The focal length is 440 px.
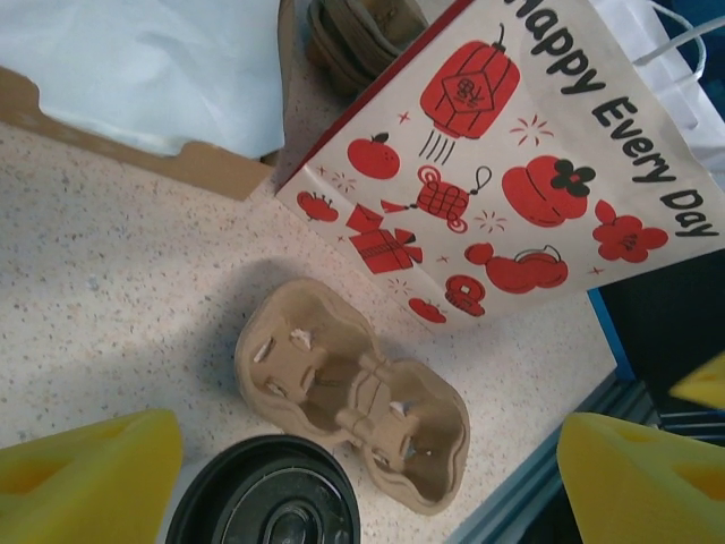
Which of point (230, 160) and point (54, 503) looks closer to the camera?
point (54, 503)

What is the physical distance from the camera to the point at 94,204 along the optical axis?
291mm

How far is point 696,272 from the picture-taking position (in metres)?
0.632

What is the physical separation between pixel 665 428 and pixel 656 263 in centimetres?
56.5

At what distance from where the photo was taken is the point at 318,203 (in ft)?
1.209

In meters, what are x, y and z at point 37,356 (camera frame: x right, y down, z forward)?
(-0.184, 0.048, 0.247)

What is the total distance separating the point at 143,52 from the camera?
308mm

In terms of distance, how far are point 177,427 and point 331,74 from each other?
424 millimetres

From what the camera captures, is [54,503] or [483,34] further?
[483,34]

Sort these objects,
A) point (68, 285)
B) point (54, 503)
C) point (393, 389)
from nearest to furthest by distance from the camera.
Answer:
point (54, 503)
point (68, 285)
point (393, 389)

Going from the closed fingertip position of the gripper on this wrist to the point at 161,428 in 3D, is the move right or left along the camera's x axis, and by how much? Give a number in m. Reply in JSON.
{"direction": "left", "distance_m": 0.041}

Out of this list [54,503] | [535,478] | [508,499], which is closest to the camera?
[54,503]

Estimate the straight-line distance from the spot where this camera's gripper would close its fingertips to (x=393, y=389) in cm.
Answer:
28.7

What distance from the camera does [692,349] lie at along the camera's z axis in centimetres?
65.2

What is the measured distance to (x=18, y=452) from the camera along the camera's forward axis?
0.070 m

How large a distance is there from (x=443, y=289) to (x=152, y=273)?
234mm

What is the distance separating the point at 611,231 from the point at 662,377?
1.794 ft

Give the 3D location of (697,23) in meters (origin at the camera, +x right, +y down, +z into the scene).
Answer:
(0.446, -0.331, 0.583)

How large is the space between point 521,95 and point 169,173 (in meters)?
0.245

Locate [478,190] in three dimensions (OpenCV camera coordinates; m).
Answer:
(0.080, -0.055, 0.302)

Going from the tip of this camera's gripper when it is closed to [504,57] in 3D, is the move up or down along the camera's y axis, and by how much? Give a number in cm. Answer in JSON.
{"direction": "up", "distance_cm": 14.6}

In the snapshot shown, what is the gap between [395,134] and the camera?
0.290 m

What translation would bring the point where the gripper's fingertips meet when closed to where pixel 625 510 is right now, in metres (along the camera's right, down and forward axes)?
(0.041, 0.004, -0.023)

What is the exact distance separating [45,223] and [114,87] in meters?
0.101

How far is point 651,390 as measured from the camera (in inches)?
27.64

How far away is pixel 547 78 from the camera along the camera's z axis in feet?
0.751

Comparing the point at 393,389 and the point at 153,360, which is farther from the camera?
the point at 393,389
